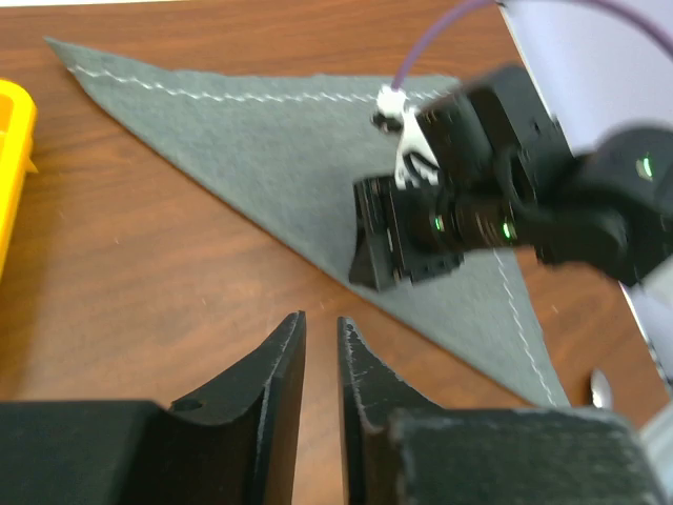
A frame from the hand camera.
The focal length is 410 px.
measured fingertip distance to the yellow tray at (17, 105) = 317 mm
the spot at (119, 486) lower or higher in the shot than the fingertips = lower
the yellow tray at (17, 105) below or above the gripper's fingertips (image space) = above
